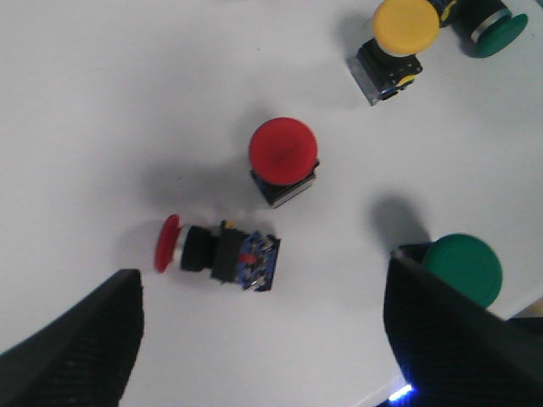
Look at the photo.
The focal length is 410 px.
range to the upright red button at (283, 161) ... 23.1 centimetres
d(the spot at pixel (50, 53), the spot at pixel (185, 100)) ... 11.8 centimetres
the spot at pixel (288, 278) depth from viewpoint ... 28.7 centimetres
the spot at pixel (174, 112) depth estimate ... 32.0 centimetres
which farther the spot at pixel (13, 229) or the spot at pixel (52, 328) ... The spot at pixel (13, 229)
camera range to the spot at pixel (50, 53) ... 33.6 centimetres
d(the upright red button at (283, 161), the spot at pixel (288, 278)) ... 9.6 centimetres
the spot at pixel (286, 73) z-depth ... 32.4 centimetres
